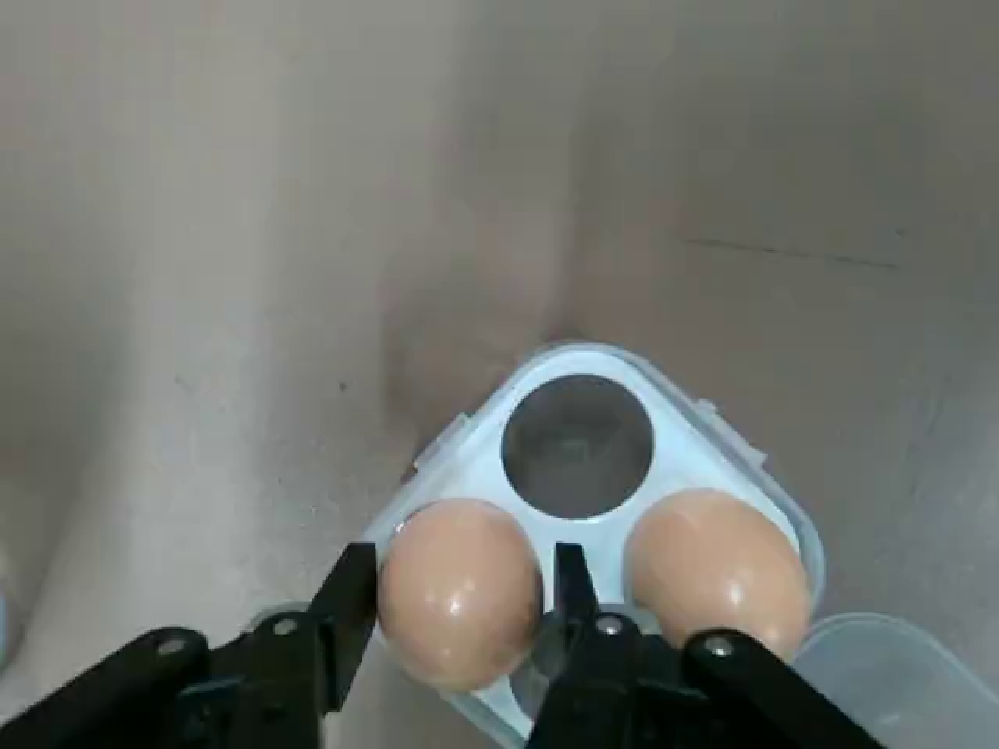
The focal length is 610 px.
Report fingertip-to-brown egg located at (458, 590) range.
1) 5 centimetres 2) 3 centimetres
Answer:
2)
